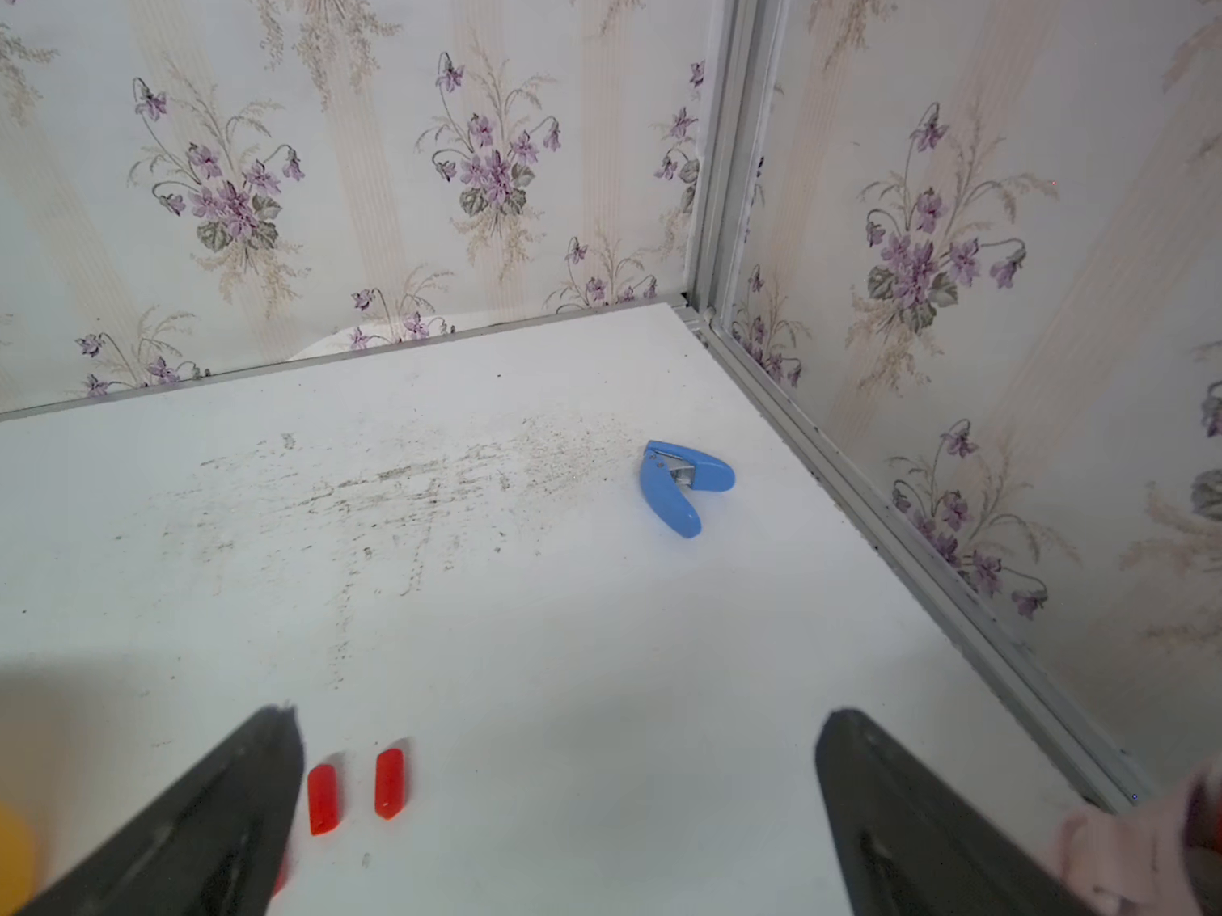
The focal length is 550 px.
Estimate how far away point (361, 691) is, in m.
0.279
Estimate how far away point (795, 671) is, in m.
0.282
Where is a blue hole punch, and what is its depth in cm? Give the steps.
Position in the image: (674, 466)
Opposite edges: (656, 512), (700, 451)
Size in the image = sqrt((700 - 656)**2 + (512 - 451)**2) = 75 px
True size ~ 4.9 cm
Depth = focal length * true size / size in the image = 550 * 4.9 / 75 = 35.9 cm
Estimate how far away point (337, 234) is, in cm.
49.1
